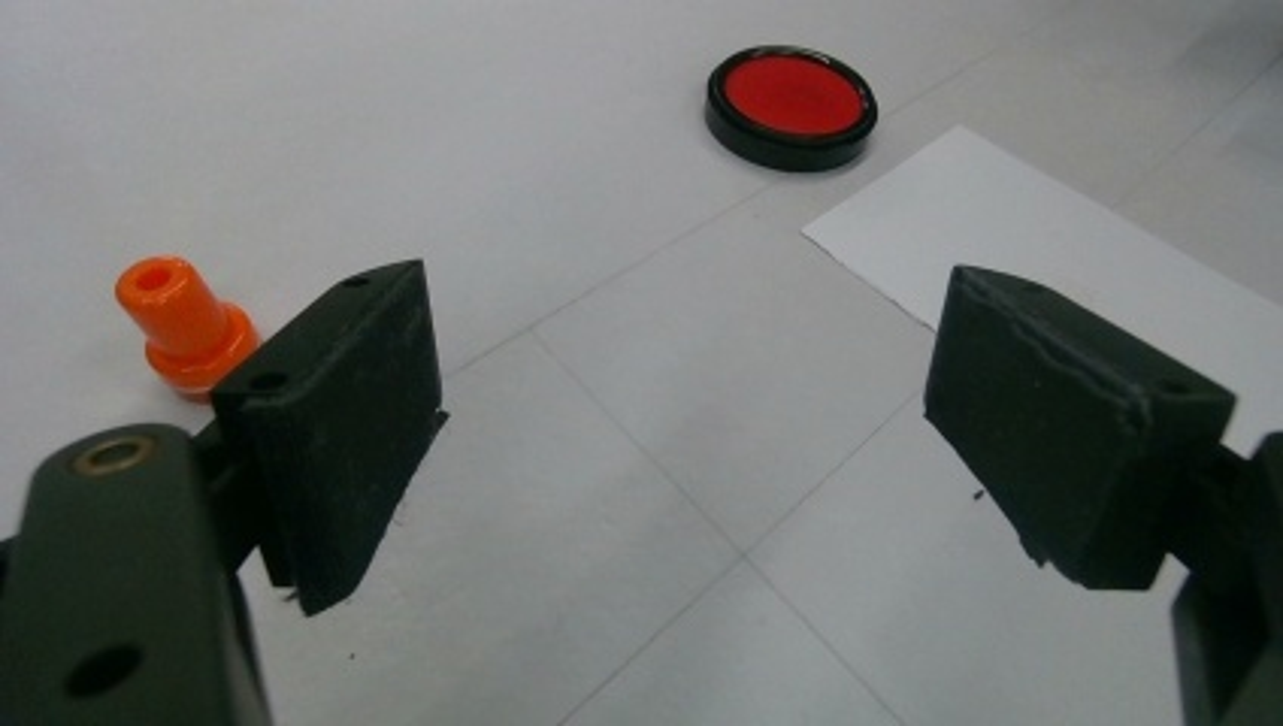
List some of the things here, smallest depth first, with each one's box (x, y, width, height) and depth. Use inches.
orange plastic stamp: [115, 257, 145, 142]; 6.5 in
white paper sheet: [805, 127, 478, 330]; 9.9 in
red round ink pad: [705, 45, 173, 127]; 10.1 in

